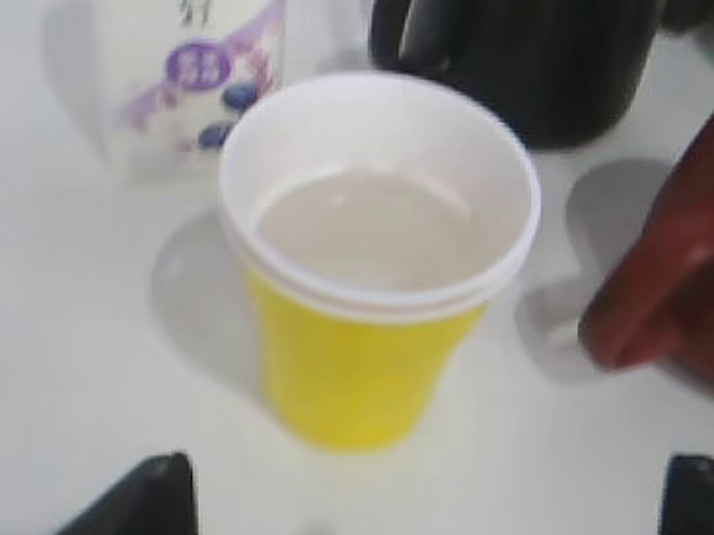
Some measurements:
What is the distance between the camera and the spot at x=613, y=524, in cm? It's 25.2 cm away.
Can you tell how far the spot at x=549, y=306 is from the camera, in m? Looks like 0.301 m.
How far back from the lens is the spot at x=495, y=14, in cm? The camera is 31.1 cm from the spot at x=495, y=14.
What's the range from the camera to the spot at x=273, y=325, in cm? 21.5 cm or so.
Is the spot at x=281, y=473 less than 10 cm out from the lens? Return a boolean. False
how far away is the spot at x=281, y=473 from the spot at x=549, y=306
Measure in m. Around 0.103 m.
